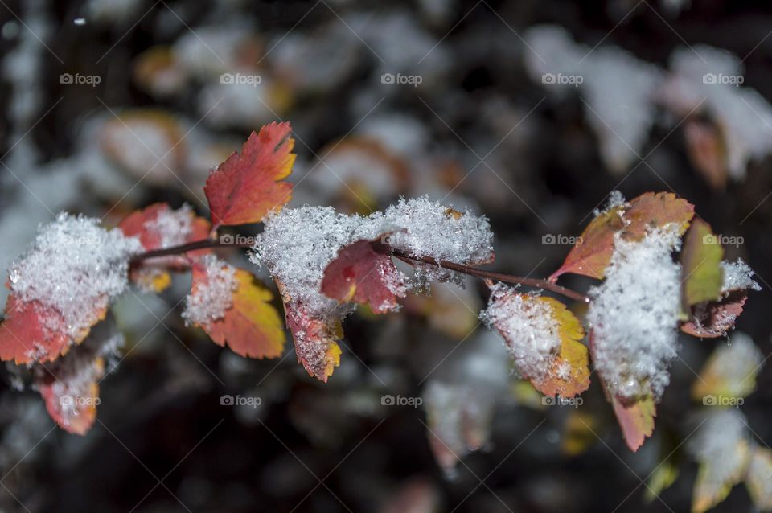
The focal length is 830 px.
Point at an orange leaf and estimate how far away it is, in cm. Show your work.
Location: (625, 224)
Opposite edges: (549, 277), (679, 199)
Apparent size = sqrt((679 - 549)^2 + (277 - 199)^2) = 152 px
Real size: about 3.2 cm
Depth = focal length * real size / apparent size = 830 * 3.2 / 152 = 17.5 cm
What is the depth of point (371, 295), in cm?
16.3
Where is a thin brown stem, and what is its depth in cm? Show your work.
Location: (398, 255)
Opposite edges: (137, 255), (588, 300)
Apparent size = sqrt((588 - 137)^2 + (300 - 255)^2) = 453 px
Real size: about 9.3 cm
Depth = focal length * real size / apparent size = 830 * 9.3 / 453 = 17.0 cm
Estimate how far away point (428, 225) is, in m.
0.176
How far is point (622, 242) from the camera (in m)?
0.172
